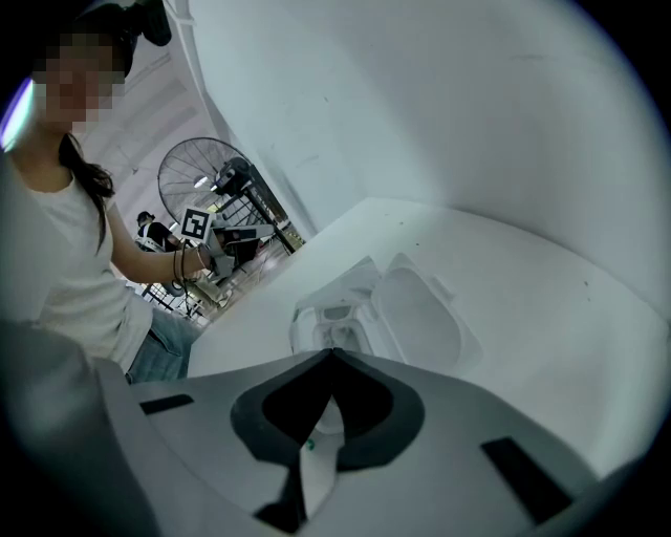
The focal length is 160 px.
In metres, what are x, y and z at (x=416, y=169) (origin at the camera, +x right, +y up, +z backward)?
(0.137, 0.173, -0.223)

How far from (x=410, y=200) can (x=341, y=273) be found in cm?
20.5

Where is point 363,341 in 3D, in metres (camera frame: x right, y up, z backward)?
(0.025, -0.061, -0.132)

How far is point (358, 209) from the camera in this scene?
363 millimetres

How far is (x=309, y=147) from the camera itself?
16.67 inches

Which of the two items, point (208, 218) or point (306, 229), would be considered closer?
point (208, 218)

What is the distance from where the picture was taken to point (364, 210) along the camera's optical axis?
34.4cm

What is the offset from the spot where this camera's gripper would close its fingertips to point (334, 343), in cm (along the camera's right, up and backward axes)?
(0.7, -1.1, -2.9)

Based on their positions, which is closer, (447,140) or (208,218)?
(447,140)

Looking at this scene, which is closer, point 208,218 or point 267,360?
point 267,360

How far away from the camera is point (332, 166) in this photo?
40.8 centimetres

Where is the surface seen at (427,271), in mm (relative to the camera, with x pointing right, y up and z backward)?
(109, 1, -172)

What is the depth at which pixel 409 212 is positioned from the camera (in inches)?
10.34

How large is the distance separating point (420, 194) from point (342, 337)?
10.83 inches

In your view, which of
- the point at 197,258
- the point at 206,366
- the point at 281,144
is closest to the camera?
the point at 206,366

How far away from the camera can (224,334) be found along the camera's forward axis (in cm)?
26.0

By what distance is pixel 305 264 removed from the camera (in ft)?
0.97

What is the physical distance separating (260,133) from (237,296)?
1.91m

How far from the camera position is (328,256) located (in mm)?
282

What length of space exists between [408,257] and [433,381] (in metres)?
0.16

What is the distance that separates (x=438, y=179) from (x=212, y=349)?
0.50 m

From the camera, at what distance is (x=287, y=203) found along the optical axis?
1293 millimetres

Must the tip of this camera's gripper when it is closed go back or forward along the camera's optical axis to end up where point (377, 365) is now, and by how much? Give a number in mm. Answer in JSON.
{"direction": "back", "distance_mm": 25}

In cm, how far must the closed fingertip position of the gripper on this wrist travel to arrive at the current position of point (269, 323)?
15.5

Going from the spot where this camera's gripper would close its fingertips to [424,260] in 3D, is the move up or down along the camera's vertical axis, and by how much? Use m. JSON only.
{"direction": "up", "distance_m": 0.067}

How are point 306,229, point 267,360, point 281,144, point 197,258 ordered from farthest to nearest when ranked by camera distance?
1. point 306,229
2. point 281,144
3. point 197,258
4. point 267,360

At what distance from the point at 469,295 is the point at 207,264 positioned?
17.04 inches
